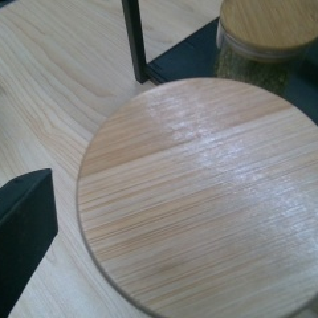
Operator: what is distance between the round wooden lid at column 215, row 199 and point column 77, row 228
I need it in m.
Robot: ~0.195 metres
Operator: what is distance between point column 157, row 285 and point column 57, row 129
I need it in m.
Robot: ~0.263 metres
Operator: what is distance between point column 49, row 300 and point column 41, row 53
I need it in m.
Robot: ~0.290 metres
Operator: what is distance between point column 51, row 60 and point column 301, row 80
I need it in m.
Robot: ~0.301 metres
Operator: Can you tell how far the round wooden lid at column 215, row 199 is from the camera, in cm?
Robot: ~8.7 centimetres
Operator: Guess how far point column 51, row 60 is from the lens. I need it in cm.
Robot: ~36.0 centimetres
